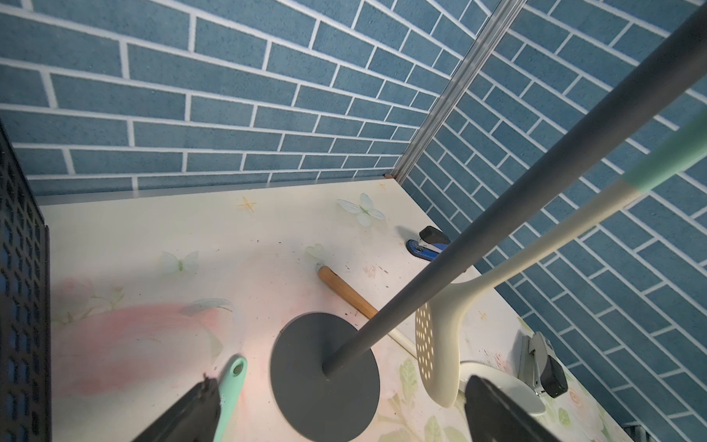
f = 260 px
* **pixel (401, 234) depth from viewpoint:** 57.8 centimetres
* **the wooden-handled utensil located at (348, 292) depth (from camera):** 38.3 centimetres
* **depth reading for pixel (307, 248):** 42.3 centimetres
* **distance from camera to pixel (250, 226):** 39.8 centimetres
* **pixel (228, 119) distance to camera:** 38.1 centimetres
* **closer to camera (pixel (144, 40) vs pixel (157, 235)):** Pixel (144, 40)
